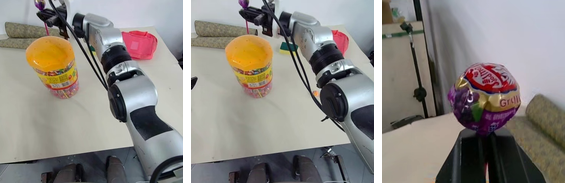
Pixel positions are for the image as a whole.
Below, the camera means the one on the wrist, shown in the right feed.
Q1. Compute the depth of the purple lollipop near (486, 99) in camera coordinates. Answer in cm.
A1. 7.0 centimetres

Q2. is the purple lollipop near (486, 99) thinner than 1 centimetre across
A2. no

